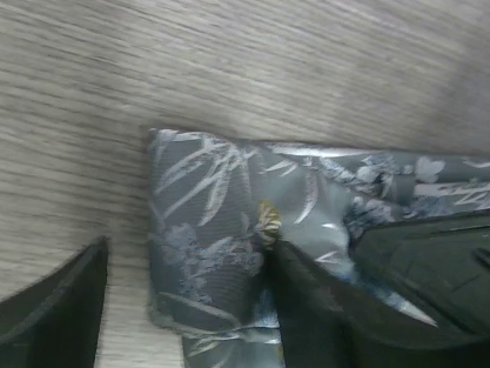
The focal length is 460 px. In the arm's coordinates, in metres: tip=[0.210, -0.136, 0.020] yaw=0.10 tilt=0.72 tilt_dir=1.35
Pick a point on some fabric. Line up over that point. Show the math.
Fabric: at (222, 195)
Where the gripper would land: (194, 251)
Offset right in the image ≈ 0.005 m
Offset up in the image ≈ 0.021 m
Image right, in the arm's axes = (cos(yaw), sin(yaw)) = (cos(0.10), sin(0.10)) = (0.995, 0.100)
Image up, in the arm's axes = (-sin(yaw), cos(yaw)) = (-0.100, 0.995)
Move = offset right × image right + offset up × image up = 0.005 × (0.995, 0.100) + 0.021 × (-0.100, 0.995) = (0.003, 0.021) m
Goal = tip + move = (0.210, -0.136) + (0.003, 0.021) = (0.213, -0.115) m
Length of the move = √(0.003² + 0.021²) = 0.021 m
Lined up to begin with (within 0.02 m)? 0.021 ≥ 0.02, so no
